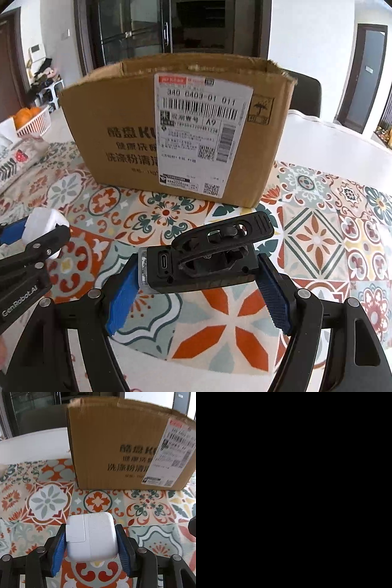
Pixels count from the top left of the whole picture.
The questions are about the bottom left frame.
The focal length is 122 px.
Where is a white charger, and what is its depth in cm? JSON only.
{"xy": [91, 536], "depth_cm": 9.8}
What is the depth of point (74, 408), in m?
0.116
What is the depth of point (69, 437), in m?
0.152
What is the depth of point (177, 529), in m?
0.168
